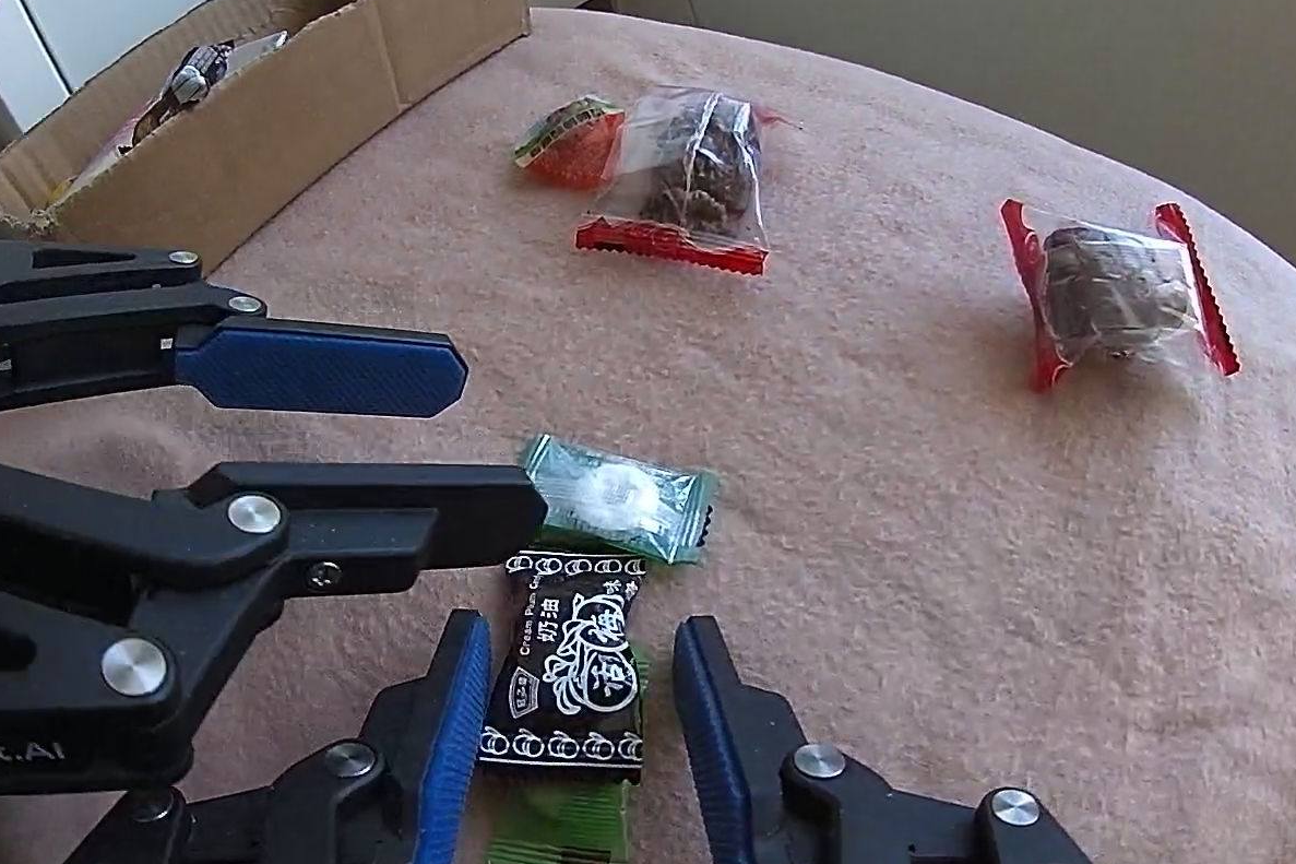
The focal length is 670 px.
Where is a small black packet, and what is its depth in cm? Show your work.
Location: (567, 701)
Opposite edges: (505, 660), (636, 667)
Size in the image = sqrt((636 - 505)^2 + (667 - 660)^2) = 131 px
Physical size ≈ 2.3 cm
Distance = focal length * physical size / size in the image = 670 * 2.3 / 131 = 11.8 cm
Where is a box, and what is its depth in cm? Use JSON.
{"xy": [384, 11], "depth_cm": 21.3}
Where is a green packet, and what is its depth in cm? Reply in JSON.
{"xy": [652, 509], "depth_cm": 13.8}
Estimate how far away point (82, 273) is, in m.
0.11
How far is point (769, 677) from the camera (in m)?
0.12
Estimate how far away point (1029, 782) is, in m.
0.10
